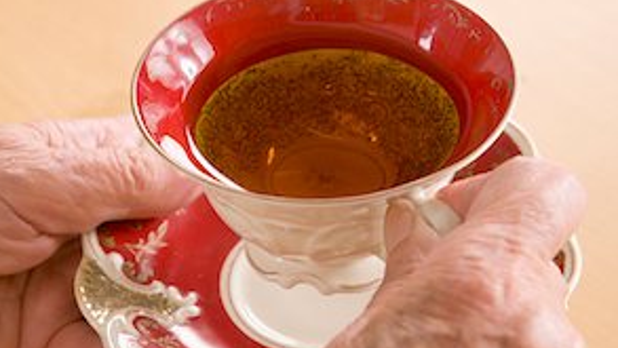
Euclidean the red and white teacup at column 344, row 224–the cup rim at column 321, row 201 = 1.7 centimetres
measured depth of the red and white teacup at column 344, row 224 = 48.3 centimetres
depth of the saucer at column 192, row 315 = 54.5 centimetres
